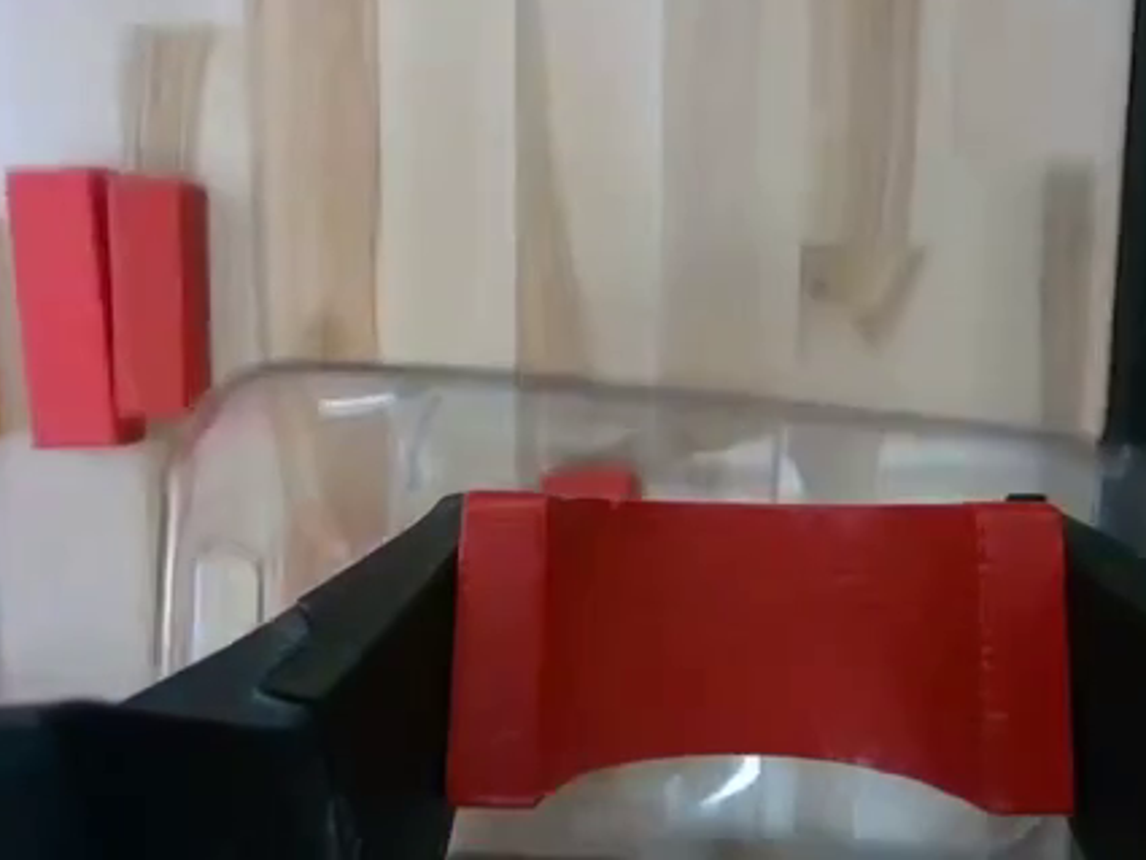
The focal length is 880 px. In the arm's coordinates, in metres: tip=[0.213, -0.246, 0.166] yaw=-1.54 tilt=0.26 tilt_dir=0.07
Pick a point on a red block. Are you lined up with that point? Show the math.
Red block: at (761, 645)
Where the gripper would land: (751, 535)
Gap right in the image ≈ 0.000 m
Gap up in the image ≈ -0.005 m
Image right, in the arm's axes = (cos(yaw), sin(yaw)) = (cos(-1.54), sin(-1.54)) = (0.031, -1.000)
Image up, in the arm's axes = (-sin(yaw), cos(yaw)) = (1.000, 0.031)
Move = gap right × image right + gap up × image up = 0.000 × (0.031, -1.000) + (-0.005) × (1.000, 0.031) = (-0.005, 0.000) m
New position = tip + move = (0.213, -0.246) + (-0.005, 0.000) = (0.208, -0.246) m
Distance to move = √((-0.005)² + 0.000²) = 0.005 m
Lined up (within 0.02 m)? 0.005 < 0.02, so yes
